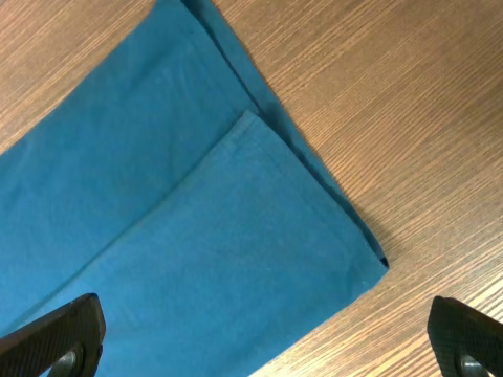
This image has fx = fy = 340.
Q: Project the fingertip-to-blue fabric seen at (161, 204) vector onto the approach axis: how long is it? In meters, please.
A: 0.207 metres
Q: Is the blue fabric positioned to the left or right of the gripper in this frame?
A: Left
